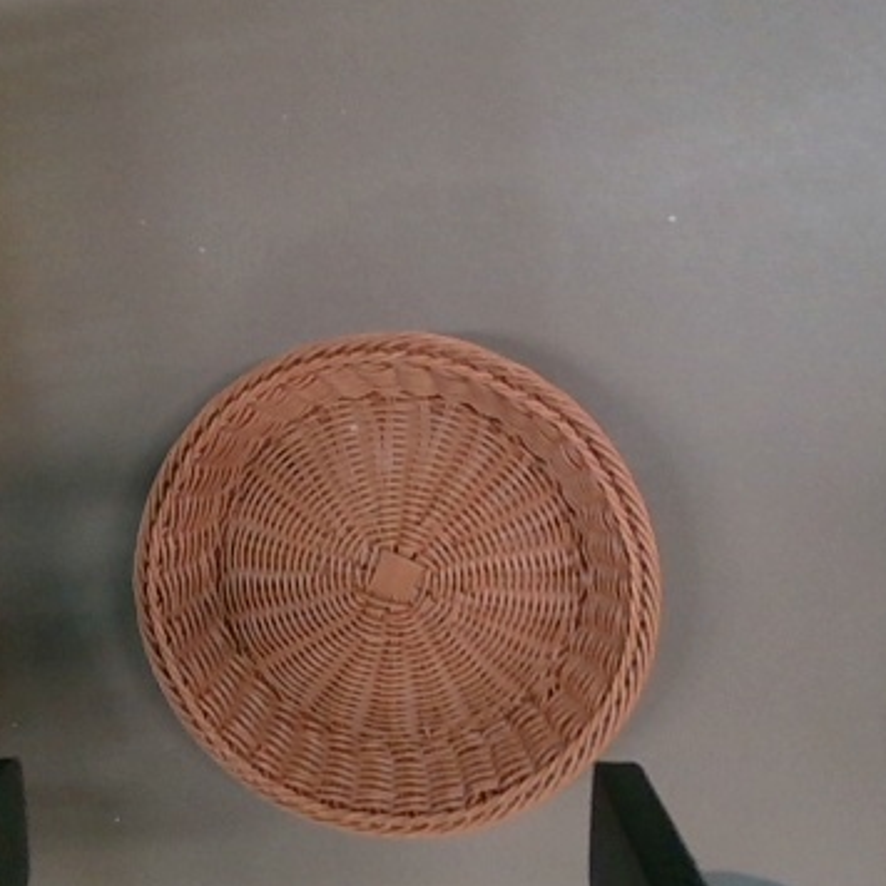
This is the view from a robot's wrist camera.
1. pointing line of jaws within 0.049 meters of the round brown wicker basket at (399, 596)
Nope.
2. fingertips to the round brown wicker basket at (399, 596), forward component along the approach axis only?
Roughly 15.8 inches.
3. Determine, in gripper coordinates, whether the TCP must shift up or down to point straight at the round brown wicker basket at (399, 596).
Down.
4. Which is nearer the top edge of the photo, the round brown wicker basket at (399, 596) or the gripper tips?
The round brown wicker basket at (399, 596).
